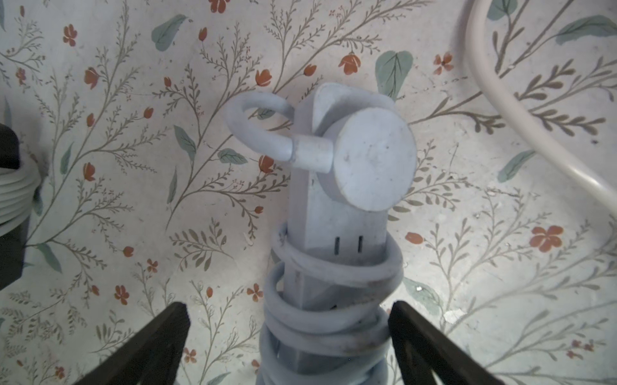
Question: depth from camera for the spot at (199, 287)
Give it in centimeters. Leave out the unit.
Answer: 16.7

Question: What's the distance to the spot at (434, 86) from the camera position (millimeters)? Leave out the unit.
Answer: 115

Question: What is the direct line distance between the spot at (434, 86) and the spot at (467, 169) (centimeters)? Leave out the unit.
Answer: 4.5

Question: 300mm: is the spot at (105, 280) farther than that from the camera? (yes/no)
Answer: No

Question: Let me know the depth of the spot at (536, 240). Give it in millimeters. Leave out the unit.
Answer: 110

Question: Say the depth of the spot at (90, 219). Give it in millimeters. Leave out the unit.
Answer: 191

